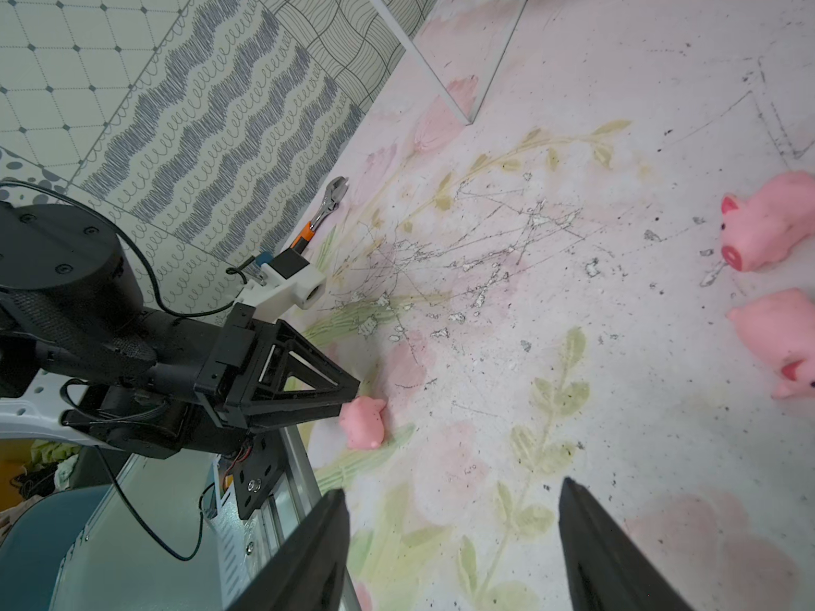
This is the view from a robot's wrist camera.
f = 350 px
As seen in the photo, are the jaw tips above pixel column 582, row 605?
yes
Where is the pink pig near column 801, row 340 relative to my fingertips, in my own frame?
5.3 inches to the right, 0.7 inches up, 2.1 inches forward
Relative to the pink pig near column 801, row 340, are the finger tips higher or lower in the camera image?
lower
